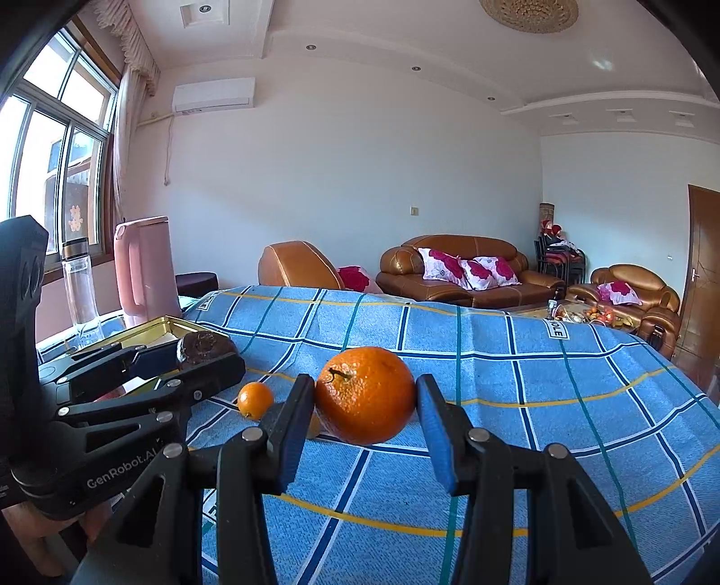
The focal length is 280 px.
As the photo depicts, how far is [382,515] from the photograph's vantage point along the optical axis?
0.152 metres

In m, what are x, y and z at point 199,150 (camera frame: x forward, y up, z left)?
(1.889, 1.459, 1.503)

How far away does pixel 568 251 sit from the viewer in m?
2.913

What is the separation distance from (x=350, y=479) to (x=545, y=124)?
479.5cm

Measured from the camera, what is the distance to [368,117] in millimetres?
2366

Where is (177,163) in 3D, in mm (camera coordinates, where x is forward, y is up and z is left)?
(1841, 1342, 1707)

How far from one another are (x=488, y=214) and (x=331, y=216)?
6.830 ft

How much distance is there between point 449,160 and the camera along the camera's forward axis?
9.279ft

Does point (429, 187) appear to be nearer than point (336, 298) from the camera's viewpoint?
No

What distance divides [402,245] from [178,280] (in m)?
2.223

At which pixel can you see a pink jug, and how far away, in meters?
(144, 266), 0.388 meters

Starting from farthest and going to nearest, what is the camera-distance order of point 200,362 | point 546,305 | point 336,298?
1. point 546,305
2. point 336,298
3. point 200,362

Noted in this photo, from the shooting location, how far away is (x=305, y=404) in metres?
0.101

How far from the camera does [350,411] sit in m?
0.105

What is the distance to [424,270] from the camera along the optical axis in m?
2.489

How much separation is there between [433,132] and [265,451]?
11.281 feet

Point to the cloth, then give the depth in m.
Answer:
[390, 502], 0.163 m

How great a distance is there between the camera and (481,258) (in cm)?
278.6

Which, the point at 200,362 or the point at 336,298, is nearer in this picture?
the point at 200,362

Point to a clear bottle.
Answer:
[81,288]
